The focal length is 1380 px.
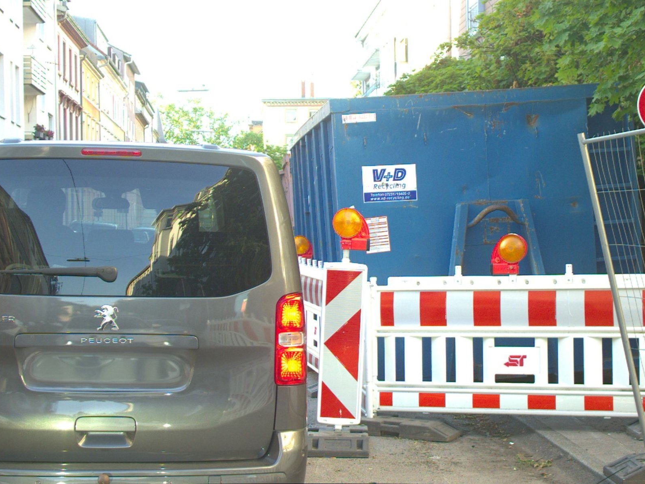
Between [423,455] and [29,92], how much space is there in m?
40.4

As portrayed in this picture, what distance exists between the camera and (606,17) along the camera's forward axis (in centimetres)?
1100

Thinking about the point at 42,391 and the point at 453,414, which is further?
the point at 453,414

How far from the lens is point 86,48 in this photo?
220 feet

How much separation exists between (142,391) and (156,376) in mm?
97

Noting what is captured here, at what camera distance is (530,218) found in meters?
11.4

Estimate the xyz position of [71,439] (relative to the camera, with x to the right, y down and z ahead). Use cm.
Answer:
(-106, 83, 581)

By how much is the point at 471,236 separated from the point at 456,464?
2.44 meters

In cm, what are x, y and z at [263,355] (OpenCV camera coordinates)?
(-25, 48, 592)

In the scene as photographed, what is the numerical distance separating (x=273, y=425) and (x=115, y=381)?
27.4 inches

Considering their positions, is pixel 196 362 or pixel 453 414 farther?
pixel 453 414

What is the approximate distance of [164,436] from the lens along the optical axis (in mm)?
5818

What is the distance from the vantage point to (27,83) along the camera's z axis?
155 feet

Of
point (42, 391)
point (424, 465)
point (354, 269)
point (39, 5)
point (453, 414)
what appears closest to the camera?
point (42, 391)

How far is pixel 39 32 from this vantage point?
53.2 meters

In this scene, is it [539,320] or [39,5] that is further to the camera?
[39,5]

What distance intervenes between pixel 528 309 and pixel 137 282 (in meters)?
4.50

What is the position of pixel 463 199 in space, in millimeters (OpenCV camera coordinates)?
(1154, -346, 11333)

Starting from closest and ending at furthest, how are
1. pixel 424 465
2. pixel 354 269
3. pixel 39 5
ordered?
pixel 424 465
pixel 354 269
pixel 39 5

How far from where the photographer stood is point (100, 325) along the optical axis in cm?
568

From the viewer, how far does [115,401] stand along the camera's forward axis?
5.82 metres

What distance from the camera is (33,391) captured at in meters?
5.79

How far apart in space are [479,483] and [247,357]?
2917mm
